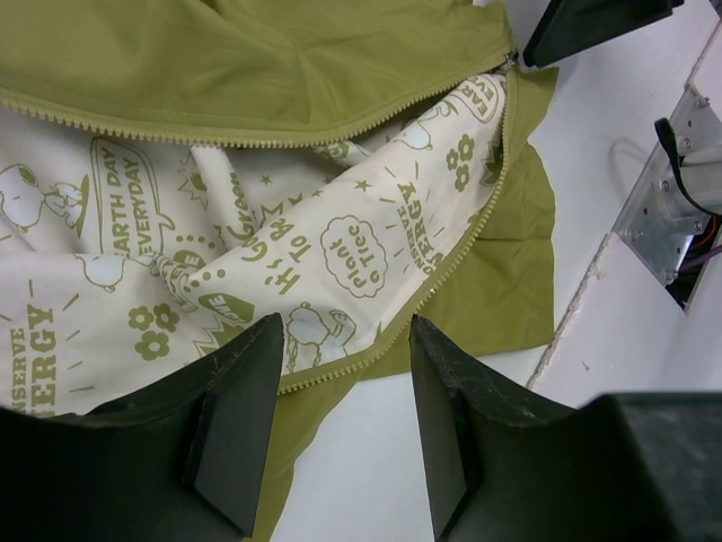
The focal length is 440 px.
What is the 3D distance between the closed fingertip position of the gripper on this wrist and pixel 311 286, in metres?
0.082

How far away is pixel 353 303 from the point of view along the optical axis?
0.239 meters

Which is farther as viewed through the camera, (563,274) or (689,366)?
(689,366)

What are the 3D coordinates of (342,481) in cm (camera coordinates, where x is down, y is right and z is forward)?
(14.2, -1.5, 29.7)

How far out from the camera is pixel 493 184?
0.303 metres

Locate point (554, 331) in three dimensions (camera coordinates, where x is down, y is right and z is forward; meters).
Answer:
(0.051, 0.163, 0.379)

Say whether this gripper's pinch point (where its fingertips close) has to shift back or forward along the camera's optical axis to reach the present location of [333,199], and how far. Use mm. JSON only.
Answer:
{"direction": "forward", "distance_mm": 92}

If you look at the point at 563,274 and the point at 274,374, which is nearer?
the point at 274,374

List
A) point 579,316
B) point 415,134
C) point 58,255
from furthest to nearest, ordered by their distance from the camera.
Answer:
1. point 579,316
2. point 415,134
3. point 58,255

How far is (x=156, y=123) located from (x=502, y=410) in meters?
0.221

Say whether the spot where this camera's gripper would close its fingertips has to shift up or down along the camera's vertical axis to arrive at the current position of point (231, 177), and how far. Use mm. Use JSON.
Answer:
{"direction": "up", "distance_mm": 71}

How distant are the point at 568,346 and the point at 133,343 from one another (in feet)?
1.090

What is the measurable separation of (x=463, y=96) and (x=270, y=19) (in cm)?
13.3

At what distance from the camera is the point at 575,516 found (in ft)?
0.142

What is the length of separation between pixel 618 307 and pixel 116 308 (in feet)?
1.328

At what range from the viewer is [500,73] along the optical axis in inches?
12.47

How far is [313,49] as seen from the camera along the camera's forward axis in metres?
0.287

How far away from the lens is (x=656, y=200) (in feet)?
1.405

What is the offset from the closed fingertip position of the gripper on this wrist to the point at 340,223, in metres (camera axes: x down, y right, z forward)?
(-0.045, -0.007, 0.090)

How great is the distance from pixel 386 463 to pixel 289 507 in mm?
72

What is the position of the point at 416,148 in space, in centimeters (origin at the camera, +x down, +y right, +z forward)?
(-7.4, 3.1, 26.7)

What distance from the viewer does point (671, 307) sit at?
435 millimetres

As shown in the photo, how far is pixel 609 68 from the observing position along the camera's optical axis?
42.2 centimetres

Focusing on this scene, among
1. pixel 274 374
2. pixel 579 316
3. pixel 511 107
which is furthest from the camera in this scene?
pixel 579 316

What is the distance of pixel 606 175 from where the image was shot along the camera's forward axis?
0.414 m

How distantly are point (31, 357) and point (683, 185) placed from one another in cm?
51.7

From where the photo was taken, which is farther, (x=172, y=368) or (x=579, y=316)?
(x=579, y=316)
